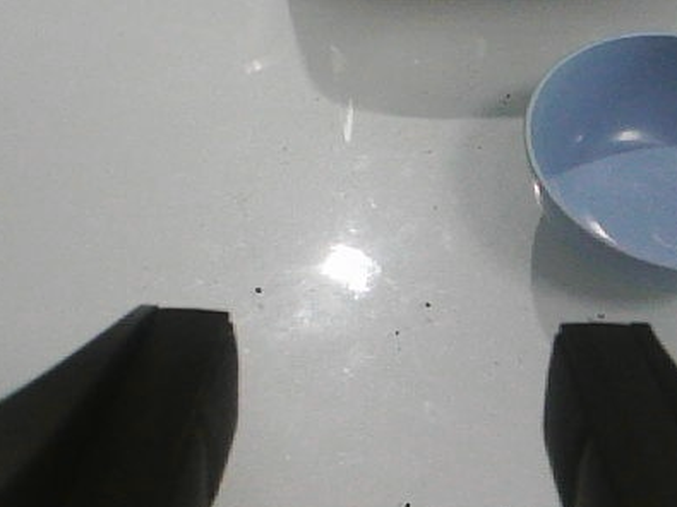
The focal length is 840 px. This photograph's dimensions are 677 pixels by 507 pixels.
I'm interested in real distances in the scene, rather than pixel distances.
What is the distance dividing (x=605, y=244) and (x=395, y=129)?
14.5 cm

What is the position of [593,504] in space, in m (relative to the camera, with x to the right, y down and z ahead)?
(0.027, 0.026, 0.090)

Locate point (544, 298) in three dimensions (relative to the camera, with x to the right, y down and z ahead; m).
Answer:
(0.094, 0.021, 0.382)

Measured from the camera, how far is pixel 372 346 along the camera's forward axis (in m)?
0.374

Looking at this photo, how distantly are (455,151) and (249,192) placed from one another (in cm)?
10.7

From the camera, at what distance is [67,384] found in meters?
0.094

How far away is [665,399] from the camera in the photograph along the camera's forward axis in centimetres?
9.4

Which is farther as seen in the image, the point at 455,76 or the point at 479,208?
the point at 455,76

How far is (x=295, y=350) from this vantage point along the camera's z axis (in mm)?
375

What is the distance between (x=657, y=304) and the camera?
1.240 ft

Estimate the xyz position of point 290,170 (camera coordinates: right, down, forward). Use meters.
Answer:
(-0.024, -0.042, 0.428)

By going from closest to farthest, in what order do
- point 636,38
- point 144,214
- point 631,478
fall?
point 631,478
point 636,38
point 144,214

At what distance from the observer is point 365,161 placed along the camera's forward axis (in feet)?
1.406

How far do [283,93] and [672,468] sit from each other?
39.2cm

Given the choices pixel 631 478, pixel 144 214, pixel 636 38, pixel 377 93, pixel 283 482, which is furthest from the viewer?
pixel 377 93

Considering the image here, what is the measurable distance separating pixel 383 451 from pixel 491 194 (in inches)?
5.48

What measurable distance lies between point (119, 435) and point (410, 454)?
26.8 centimetres

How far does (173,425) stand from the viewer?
0.310 ft

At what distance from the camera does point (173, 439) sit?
93 mm

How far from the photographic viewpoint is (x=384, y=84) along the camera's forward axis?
456 millimetres

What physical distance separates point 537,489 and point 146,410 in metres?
0.272

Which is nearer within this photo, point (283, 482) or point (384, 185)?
point (283, 482)

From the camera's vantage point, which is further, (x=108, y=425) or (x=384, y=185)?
(x=384, y=185)
